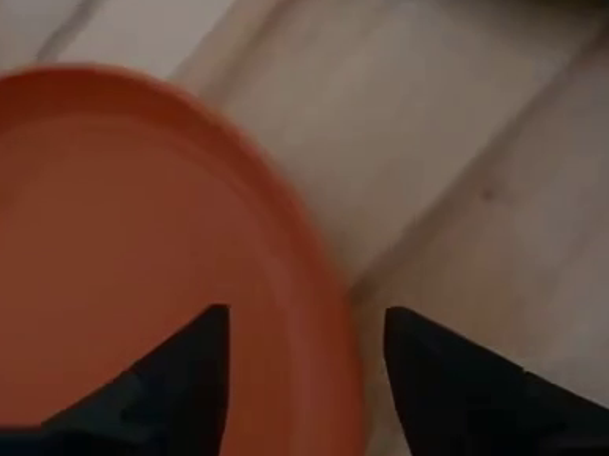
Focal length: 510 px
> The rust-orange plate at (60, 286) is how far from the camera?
roughly 0.166 m
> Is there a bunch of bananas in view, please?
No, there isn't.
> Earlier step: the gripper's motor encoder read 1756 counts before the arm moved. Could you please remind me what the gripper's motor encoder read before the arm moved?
1756 counts
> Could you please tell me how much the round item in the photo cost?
Sorry, I can't tell its price from the photo.
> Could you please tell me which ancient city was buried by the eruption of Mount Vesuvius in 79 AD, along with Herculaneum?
Pompeii
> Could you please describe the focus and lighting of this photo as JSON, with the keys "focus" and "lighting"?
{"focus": "blurry", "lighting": "dim"}
